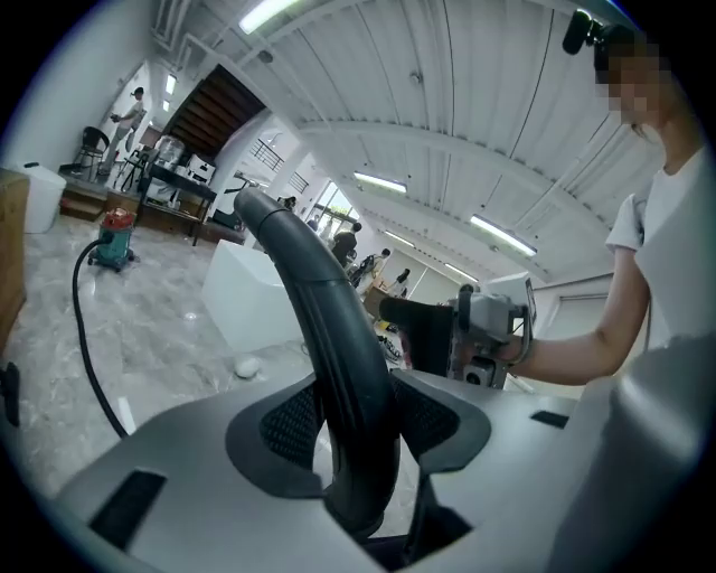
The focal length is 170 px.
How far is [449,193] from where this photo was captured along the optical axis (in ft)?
8.334

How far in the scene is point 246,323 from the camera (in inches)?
38.43

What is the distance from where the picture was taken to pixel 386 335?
11.835 ft

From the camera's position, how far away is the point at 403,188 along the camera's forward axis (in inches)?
107.40

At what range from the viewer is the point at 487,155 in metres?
1.326

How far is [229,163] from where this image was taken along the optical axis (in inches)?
90.18

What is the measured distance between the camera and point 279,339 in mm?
1368

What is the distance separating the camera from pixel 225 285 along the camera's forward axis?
3.474 feet

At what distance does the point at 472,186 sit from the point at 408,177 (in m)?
1.222

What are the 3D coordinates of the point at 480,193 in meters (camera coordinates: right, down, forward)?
(1.894, -1.468, 2.044)

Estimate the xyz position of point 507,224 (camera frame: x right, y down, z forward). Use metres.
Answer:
(2.542, -1.090, 2.195)

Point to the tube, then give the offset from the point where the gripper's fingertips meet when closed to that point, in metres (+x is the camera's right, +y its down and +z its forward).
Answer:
(323, 323), offset (-0.024, -0.036, -0.029)

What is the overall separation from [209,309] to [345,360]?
161.4 centimetres

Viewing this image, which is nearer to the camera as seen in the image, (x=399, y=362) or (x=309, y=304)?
(x=309, y=304)

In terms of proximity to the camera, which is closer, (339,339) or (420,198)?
(339,339)

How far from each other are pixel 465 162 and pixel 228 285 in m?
2.976

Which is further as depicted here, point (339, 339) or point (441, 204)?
point (441, 204)

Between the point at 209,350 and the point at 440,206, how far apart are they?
13.434 feet
